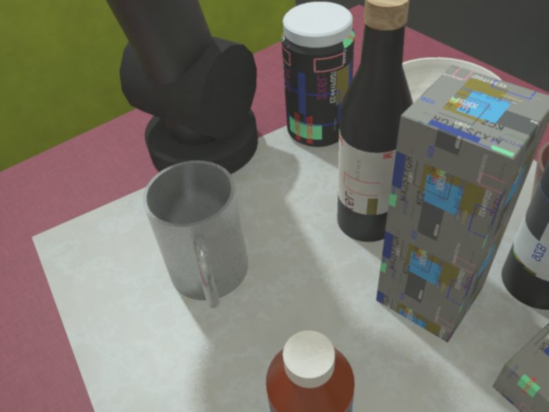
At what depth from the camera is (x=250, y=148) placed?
58.4cm

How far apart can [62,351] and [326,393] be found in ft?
0.84

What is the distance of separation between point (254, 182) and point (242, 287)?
138mm

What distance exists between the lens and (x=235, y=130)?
563 millimetres

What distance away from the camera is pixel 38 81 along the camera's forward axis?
76.5 centimetres

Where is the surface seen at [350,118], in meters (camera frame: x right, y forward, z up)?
(0.060, 0.411, 0.069)

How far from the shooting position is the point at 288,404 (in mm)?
310

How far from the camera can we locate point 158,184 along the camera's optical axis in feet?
1.45

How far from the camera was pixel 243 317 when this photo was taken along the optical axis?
0.46 meters

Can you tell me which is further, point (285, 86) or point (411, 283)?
point (285, 86)

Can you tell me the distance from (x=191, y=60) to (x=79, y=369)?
0.29 meters

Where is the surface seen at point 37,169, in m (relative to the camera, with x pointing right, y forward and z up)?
(-0.281, 0.612, 0.043)

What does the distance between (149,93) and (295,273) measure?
23.2 centimetres

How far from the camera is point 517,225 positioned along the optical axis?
0.51 meters

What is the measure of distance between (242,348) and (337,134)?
0.27 meters

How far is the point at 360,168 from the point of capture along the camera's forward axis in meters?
0.44

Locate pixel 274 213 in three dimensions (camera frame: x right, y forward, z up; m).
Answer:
(0.000, 0.538, -0.007)

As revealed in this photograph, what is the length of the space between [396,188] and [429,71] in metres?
0.33

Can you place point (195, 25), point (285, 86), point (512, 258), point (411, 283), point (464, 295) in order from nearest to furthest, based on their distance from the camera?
point (464, 295) < point (411, 283) < point (512, 258) < point (195, 25) < point (285, 86)

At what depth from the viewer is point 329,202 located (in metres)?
0.54

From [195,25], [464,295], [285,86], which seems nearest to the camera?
[464,295]

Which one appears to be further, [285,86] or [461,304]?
[285,86]
